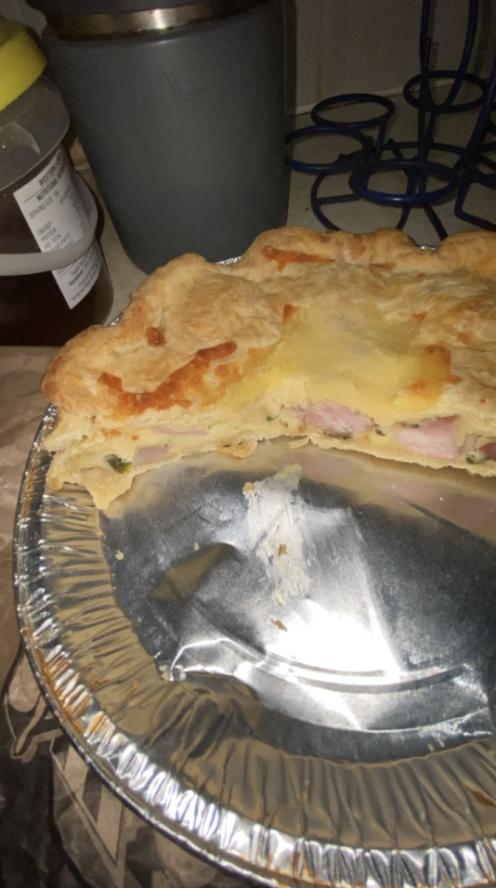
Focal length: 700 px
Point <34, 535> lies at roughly 26 cm from the camera.
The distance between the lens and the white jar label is 28 cm.
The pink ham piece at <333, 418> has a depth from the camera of 27 cm.
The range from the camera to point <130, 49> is 24 cm.
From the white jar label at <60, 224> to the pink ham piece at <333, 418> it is 13 cm.
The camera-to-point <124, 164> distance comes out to 27 cm.
